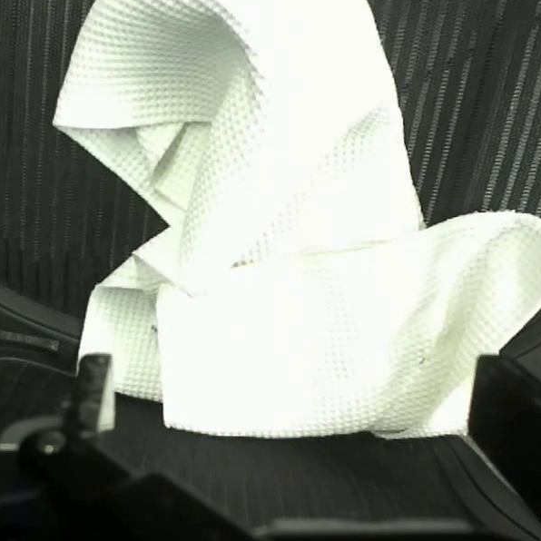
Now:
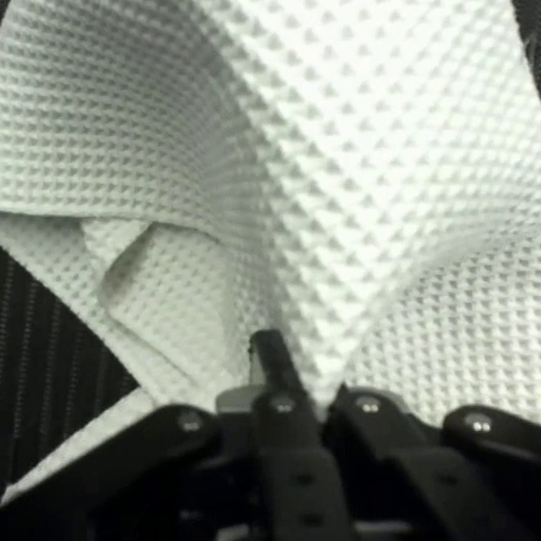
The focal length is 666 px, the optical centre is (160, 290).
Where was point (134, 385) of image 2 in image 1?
[166, 226]
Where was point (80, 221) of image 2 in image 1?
[135, 129]
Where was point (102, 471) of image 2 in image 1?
on the gripper
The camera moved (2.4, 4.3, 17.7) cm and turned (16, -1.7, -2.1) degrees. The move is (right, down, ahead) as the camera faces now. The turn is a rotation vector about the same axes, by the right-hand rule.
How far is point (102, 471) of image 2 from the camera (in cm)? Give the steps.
Match in image 1: it moves with the camera, so can't triangulate
Depth ≈ 10.6 cm
